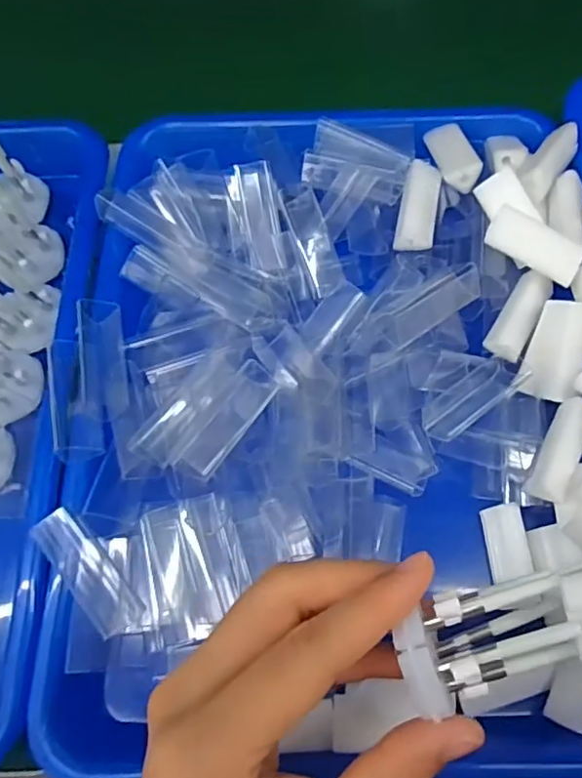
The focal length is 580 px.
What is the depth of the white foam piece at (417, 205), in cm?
30.2
